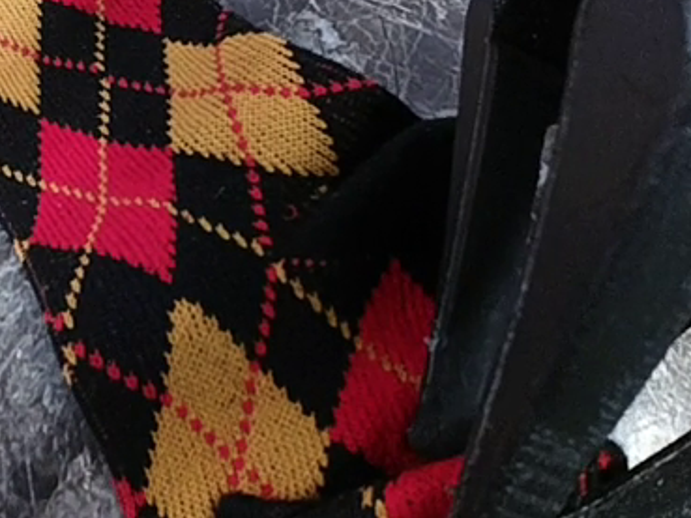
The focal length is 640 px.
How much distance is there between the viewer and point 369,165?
0.127m

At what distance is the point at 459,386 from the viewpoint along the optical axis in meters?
0.102

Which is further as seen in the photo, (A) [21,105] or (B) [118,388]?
(A) [21,105]

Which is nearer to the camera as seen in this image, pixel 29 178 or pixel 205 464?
pixel 205 464

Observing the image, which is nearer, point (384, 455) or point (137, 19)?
point (384, 455)

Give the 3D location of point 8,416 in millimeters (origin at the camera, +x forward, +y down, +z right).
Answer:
(112, 31, -66)

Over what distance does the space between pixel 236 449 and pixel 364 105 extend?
3.06 inches

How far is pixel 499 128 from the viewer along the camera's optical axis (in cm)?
8.8

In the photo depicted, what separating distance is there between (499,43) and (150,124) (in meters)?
0.084

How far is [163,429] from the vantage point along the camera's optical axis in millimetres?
107

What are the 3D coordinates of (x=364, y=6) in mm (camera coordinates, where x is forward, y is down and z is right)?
(160, -66, 5)

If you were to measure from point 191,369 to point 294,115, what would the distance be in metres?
0.059

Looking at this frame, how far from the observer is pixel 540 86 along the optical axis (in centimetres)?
8.7

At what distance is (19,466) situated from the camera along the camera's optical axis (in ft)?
0.355

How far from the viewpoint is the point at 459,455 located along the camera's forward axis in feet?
0.345

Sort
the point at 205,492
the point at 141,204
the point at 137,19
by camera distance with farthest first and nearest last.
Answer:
the point at 137,19
the point at 141,204
the point at 205,492

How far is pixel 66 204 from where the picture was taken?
0.418ft

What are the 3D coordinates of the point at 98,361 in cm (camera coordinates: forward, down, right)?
(11.1, 1.9, -4.5)

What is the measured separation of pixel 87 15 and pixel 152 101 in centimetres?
3.8

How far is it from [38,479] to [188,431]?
3.3 centimetres

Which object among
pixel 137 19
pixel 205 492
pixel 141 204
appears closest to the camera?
pixel 205 492

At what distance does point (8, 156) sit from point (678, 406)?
0.156 meters

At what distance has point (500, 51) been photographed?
0.085 meters
